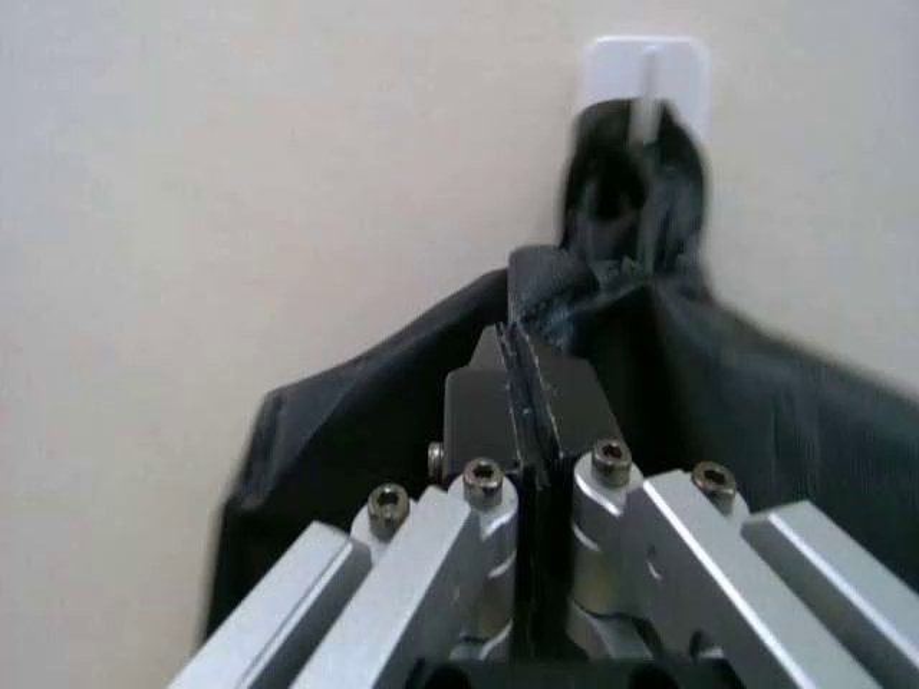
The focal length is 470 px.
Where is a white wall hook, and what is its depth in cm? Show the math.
Location: (652, 71)
Opposite edges: (582, 89), (708, 89)
Size in pixels = 708 - 582 = 126 px
Physical size ~ 5.2 cm
Depth = focal length * physical size / size in pixels = 470 * 5.2 / 126 = 19.4 cm
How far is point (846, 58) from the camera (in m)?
0.182
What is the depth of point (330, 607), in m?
0.069
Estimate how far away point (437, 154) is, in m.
0.222
